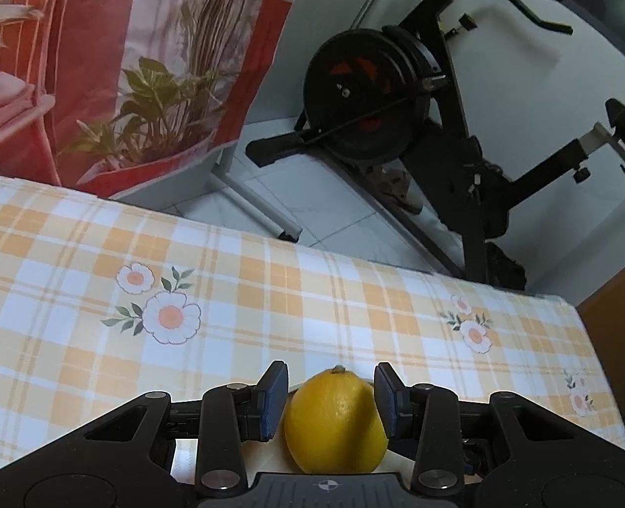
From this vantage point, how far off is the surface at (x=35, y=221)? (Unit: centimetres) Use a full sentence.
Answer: The surface at (x=35, y=221) has a depth from the camera of 22.2 centimetres.
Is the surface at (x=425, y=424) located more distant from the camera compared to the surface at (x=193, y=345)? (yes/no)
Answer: No.
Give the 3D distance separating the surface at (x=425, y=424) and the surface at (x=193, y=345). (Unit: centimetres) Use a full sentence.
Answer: The distance of the surface at (x=425, y=424) from the surface at (x=193, y=345) is about 17.1 centimetres.
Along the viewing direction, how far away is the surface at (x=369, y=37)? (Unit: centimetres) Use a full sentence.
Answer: The camera is separated from the surface at (x=369, y=37) by 99.9 centimetres.
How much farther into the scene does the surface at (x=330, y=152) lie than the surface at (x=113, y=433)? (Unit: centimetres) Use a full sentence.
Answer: Along the viewing axis, the surface at (x=330, y=152) lies beyond the surface at (x=113, y=433) by 122.2 centimetres.
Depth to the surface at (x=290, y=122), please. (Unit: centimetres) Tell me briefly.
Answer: The depth of the surface at (x=290, y=122) is 142.7 centimetres.
